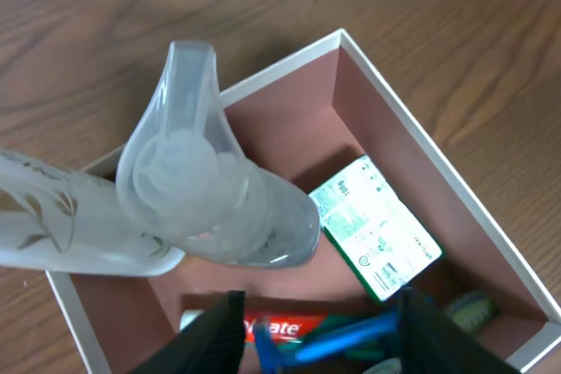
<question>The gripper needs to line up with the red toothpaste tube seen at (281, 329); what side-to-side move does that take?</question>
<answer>Just about 2.0 cm to the left.</answer>
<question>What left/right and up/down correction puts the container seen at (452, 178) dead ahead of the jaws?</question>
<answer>Move 6.9 cm to the right and 0.3 cm up to align with the container seen at (452, 178).</answer>
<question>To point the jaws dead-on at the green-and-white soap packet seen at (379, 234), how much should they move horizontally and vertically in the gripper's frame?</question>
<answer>The sideways and vertical offset from the gripper's axis to the green-and-white soap packet seen at (379, 234) is 4.3 cm to the right and 5.0 cm down.</answer>
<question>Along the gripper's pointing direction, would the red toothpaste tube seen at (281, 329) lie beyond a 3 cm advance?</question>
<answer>yes</answer>
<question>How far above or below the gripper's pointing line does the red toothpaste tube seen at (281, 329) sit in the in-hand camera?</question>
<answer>It's 10.2 cm down.</answer>
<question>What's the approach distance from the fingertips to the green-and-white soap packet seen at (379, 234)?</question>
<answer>The green-and-white soap packet seen at (379, 234) is 11.1 cm ahead.</answer>
